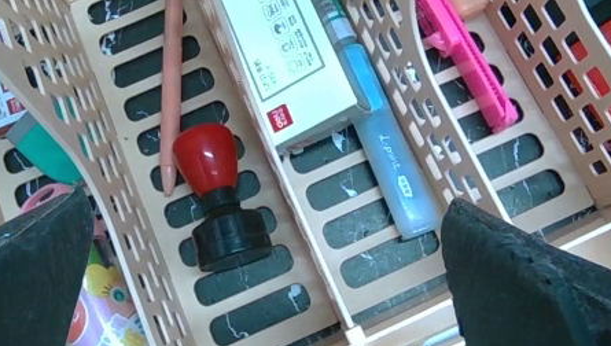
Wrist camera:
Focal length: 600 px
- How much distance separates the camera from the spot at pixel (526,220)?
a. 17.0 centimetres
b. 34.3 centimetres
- b. 34.3 centimetres
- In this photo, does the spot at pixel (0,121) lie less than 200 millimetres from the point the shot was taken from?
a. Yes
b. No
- b. No
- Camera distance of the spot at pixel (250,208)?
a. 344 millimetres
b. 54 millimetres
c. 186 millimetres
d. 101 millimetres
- a. 344 millimetres
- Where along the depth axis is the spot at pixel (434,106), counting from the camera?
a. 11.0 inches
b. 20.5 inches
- a. 11.0 inches
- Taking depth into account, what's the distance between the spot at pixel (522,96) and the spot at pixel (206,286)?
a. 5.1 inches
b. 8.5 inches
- b. 8.5 inches
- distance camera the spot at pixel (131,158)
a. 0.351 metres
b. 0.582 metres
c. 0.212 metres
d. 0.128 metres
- a. 0.351 metres
